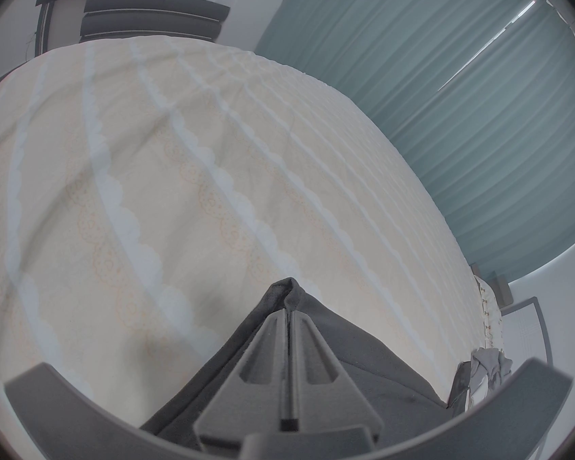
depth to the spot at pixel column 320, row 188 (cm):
20.5
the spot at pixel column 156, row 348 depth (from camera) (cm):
6.8
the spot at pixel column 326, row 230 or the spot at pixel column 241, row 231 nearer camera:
spot at pixel column 241, row 231
